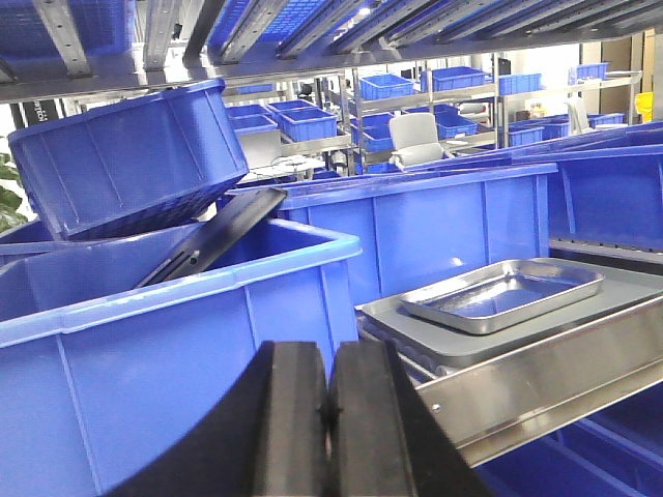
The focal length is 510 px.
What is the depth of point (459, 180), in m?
0.788
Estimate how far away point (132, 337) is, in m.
0.378
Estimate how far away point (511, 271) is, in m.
0.801
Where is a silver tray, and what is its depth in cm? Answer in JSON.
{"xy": [498, 295], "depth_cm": 73.1}
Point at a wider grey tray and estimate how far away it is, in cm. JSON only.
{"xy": [427, 342], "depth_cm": 59.4}
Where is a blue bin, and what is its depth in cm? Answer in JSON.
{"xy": [97, 181], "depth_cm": 82.6}
